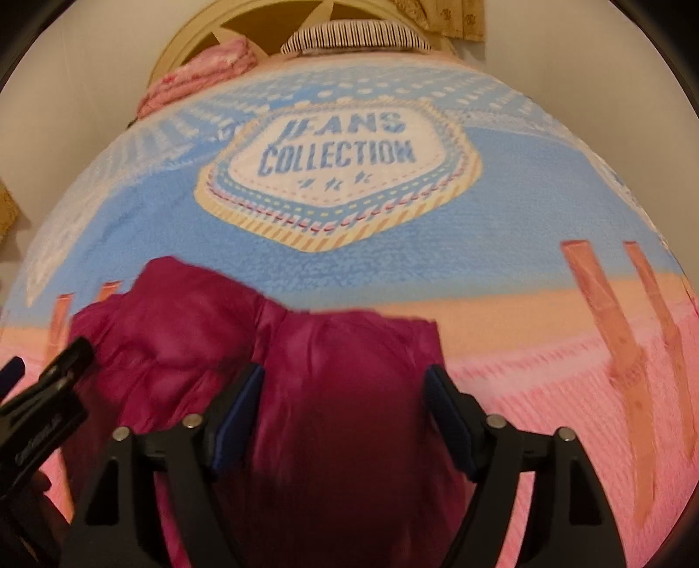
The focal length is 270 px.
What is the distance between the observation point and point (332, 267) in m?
0.185

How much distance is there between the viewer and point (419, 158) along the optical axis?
0.250 meters

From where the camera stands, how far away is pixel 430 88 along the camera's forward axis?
401mm

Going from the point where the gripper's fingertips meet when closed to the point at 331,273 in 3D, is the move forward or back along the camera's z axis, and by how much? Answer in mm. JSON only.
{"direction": "forward", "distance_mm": 52}

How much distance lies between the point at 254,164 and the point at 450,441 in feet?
1.025

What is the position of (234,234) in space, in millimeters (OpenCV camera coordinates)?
(-92, -55, 213)

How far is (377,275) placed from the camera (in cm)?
17.8

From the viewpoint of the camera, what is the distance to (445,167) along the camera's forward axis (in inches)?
9.39

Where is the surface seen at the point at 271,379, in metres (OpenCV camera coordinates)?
(-0.028, 0.032, 0.101)

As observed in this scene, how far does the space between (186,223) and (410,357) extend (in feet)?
0.804

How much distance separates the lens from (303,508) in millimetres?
71

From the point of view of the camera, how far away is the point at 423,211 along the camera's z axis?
0.206 m

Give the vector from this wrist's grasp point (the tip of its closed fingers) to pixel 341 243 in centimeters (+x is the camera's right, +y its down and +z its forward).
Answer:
(-0.1, -7.7, 6.6)

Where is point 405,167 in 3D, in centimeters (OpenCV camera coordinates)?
(6.4, -13.3, 24.3)

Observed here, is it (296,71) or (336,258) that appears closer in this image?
(336,258)

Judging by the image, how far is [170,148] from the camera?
0.369 meters

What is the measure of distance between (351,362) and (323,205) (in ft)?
0.521

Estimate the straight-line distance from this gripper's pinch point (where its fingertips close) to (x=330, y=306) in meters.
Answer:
0.051

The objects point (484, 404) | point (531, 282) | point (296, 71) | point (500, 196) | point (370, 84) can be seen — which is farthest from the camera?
point (296, 71)

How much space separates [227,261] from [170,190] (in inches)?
7.27

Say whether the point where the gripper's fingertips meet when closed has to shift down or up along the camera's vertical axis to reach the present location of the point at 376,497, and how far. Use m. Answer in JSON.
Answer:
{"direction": "down", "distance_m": 0.032}

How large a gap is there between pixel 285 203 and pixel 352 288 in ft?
0.364

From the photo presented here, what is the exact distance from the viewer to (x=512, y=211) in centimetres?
20.1

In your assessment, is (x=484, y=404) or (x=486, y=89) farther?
(x=486, y=89)

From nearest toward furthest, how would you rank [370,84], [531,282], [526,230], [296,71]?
[531,282] → [526,230] → [370,84] → [296,71]

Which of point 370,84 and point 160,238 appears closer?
point 160,238

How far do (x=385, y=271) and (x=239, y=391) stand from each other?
0.127 metres
